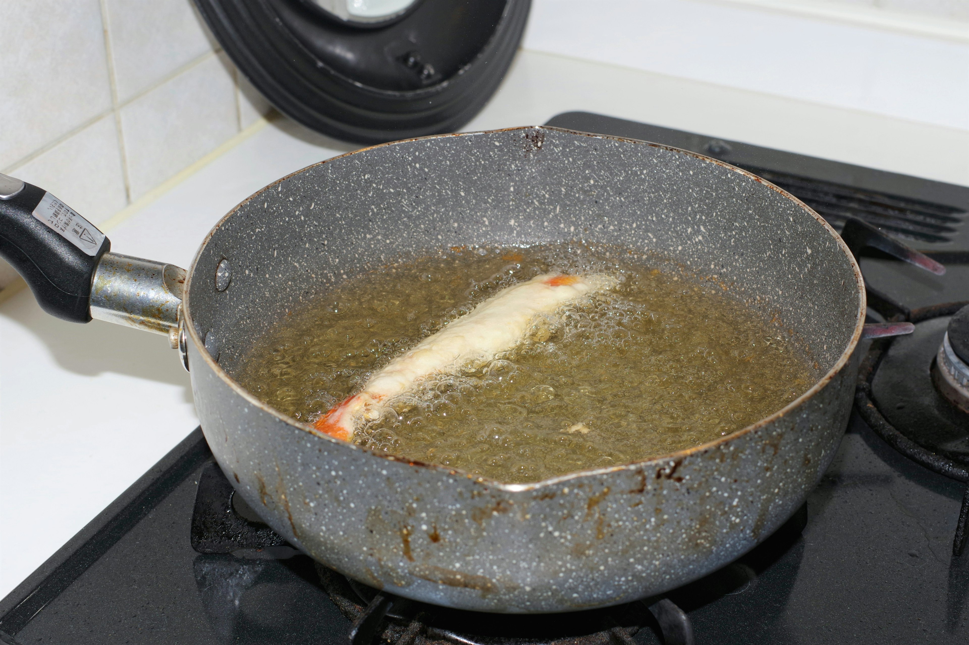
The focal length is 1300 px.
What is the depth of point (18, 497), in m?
0.588
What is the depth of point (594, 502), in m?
0.441
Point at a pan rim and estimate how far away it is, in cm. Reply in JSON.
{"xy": [571, 474], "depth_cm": 43.7}
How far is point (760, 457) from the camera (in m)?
0.456
